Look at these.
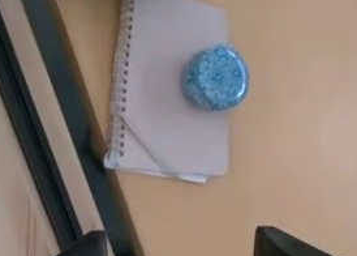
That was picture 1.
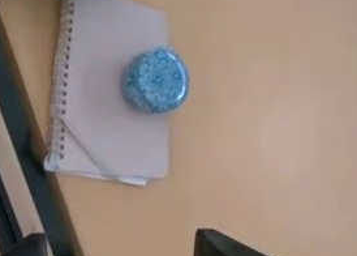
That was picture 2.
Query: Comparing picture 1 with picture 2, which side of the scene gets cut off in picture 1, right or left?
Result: Right.
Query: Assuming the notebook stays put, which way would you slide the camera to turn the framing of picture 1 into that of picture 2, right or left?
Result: Right.
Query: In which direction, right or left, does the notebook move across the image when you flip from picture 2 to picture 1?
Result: Right.
